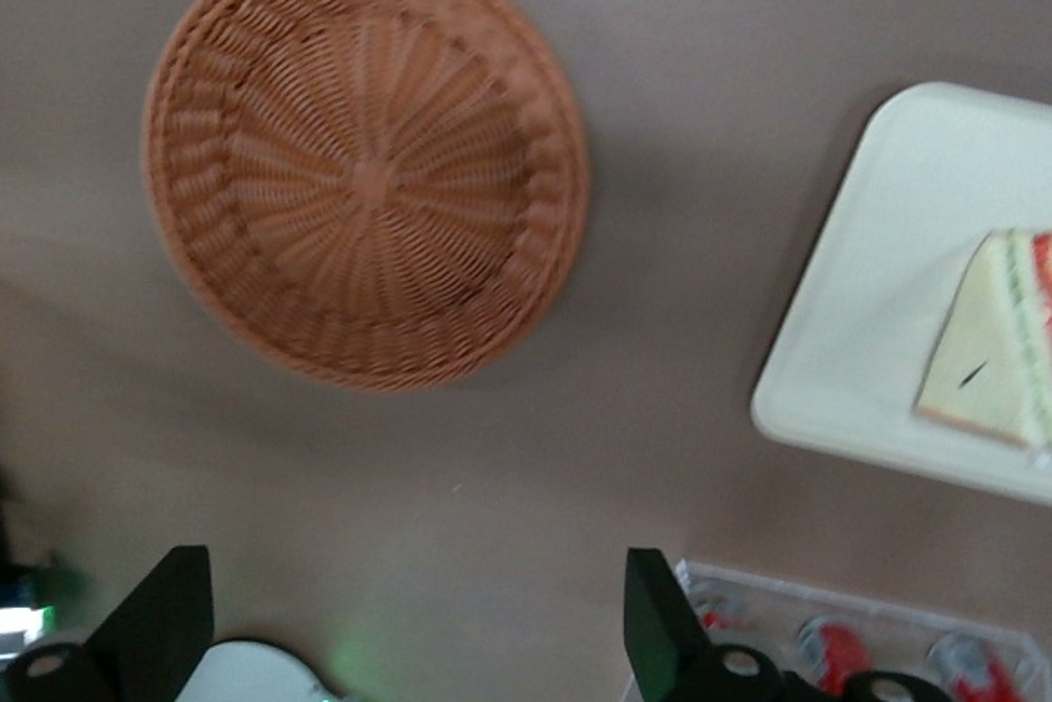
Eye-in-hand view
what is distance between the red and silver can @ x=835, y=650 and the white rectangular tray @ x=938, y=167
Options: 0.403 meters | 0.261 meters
0.403 meters

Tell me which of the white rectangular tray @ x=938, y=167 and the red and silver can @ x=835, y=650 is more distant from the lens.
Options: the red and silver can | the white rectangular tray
the red and silver can

